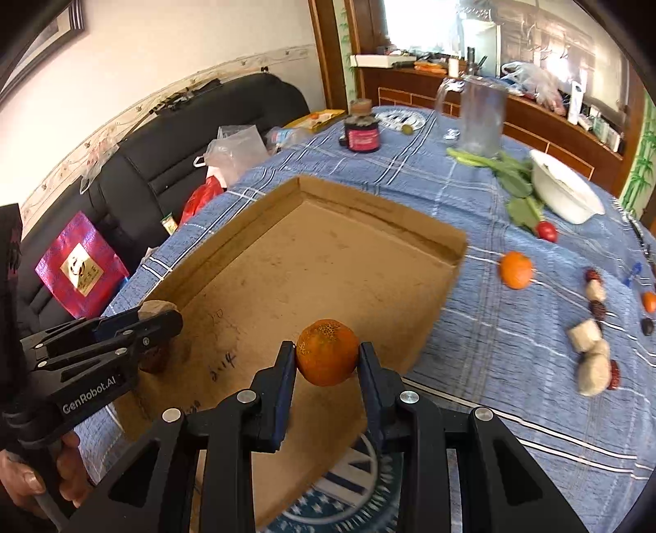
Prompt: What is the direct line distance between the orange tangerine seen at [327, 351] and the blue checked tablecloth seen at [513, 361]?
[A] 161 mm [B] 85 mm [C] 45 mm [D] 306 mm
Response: A

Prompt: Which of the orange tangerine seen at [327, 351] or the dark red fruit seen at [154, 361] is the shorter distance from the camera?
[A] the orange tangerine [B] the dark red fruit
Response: A

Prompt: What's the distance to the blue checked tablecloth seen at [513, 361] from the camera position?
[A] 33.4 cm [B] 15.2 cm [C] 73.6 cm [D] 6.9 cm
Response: B

